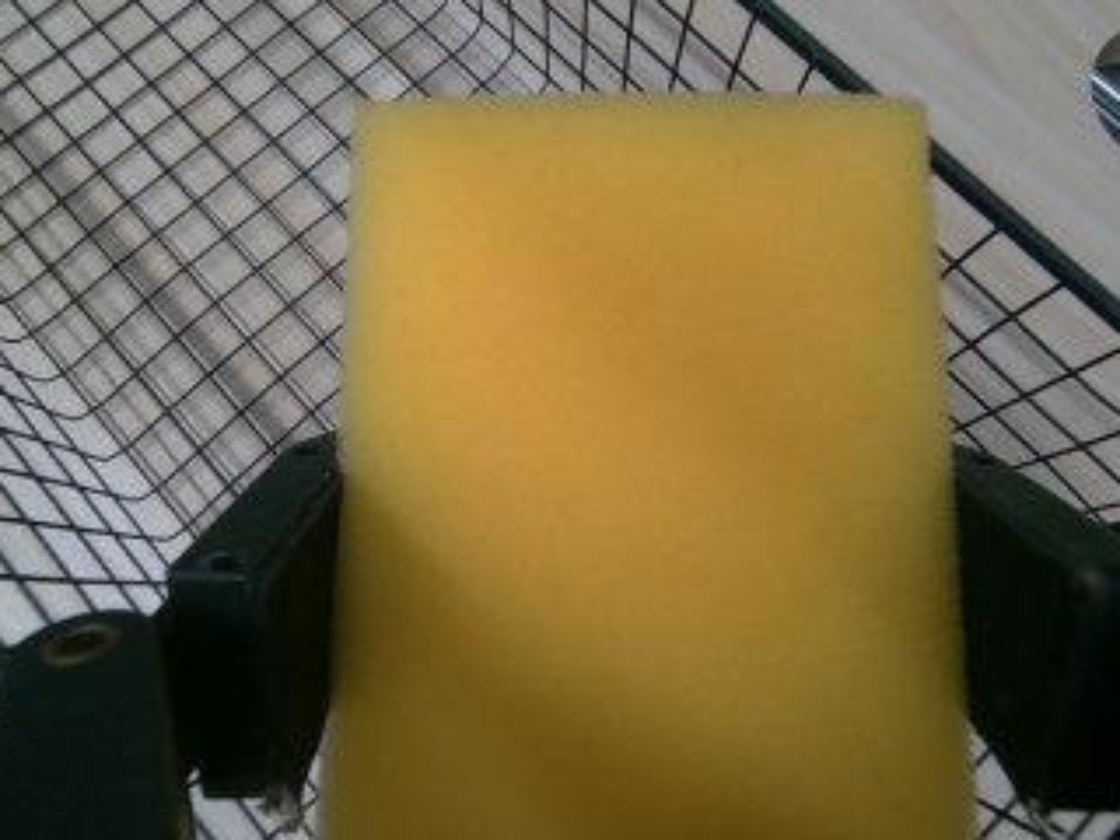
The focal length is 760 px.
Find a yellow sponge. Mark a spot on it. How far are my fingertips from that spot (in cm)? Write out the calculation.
Where the fingertips would meet: at (615, 464), depth: about 11.2 cm
Yellow sponge: at (645, 621), depth: about 7.6 cm
Forward = object depth - fingertip depth = 7.6 - 11.2 = -3.6 cm
Right of the fingertips: about 0.0 cm
Down from the fingertips: about 1.4 cm
Distance = sqrt(forward^2 + right^2 + down^2) = sqrt((-3.6)^2 + 0.0^2 + 1.4^2) = 3.9 cm
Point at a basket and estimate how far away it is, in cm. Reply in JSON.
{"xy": [85, 152], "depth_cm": 20.1}
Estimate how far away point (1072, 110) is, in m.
0.202
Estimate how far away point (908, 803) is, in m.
0.075
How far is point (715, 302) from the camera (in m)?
0.080
